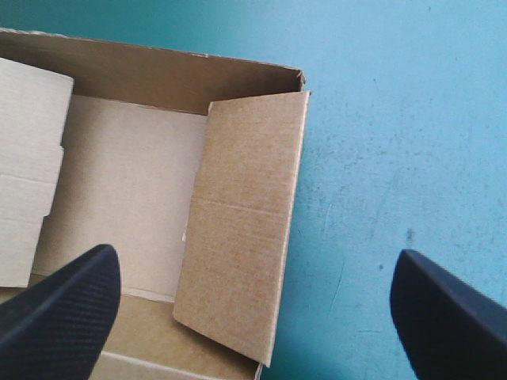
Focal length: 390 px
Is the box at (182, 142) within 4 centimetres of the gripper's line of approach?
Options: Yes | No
No
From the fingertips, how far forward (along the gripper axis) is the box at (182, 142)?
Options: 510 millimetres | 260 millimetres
260 millimetres
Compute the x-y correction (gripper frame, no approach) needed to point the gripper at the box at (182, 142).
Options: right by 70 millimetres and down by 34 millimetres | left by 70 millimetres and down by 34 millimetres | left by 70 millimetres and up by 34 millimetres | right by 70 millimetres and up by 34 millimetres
left by 70 millimetres and down by 34 millimetres
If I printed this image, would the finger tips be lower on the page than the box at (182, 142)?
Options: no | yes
yes
